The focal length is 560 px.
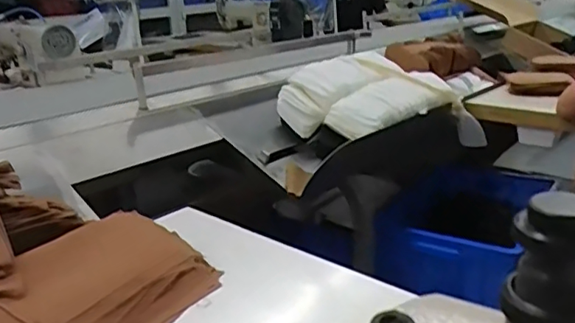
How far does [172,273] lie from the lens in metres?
0.572

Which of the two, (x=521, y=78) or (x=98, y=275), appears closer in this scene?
(x=98, y=275)

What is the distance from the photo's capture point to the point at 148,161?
1044mm

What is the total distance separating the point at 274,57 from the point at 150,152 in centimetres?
56.1

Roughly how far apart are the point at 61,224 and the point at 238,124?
58.7 cm

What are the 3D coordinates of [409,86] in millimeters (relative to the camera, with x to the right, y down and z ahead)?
(265, -162, 1217)

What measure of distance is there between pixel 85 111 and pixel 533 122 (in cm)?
100.1

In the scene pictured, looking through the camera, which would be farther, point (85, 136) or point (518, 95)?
point (518, 95)

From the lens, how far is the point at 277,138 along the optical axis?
4.163 feet

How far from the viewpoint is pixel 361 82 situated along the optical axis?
1.220 m

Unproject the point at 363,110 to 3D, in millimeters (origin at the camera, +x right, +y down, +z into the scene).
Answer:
(155, -104, 1154)

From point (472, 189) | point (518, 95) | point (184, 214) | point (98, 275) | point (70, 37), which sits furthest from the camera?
point (70, 37)

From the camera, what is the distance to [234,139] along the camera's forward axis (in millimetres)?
1153

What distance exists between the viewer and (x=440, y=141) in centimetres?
152.7

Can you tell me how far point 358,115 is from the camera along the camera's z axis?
1.155 m

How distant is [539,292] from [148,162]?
96.8cm

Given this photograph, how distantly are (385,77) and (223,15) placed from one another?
1.779 m

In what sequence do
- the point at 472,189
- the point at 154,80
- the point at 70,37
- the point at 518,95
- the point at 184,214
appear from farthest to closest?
the point at 70,37 → the point at 472,189 → the point at 518,95 → the point at 154,80 → the point at 184,214

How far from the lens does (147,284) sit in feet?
1.800

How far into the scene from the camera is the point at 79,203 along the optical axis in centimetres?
86.2

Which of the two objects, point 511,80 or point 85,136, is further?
point 511,80

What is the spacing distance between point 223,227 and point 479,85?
100.6 cm

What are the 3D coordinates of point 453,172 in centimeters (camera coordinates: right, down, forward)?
(47.4, 3.0, 160.0)
